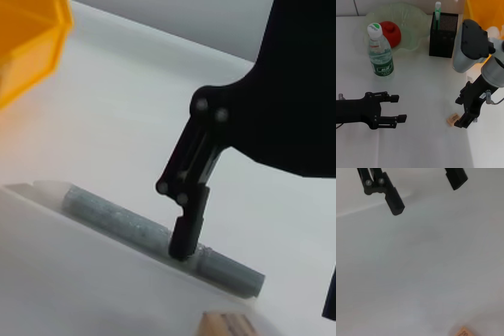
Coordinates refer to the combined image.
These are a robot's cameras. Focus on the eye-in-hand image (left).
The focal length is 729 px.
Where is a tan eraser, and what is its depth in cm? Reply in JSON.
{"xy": [234, 331], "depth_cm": 31.9}
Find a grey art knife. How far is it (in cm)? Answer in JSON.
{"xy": [127, 227], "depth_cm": 38.9}
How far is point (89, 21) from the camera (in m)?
0.778
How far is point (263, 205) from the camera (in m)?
0.471
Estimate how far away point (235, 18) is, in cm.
81.2
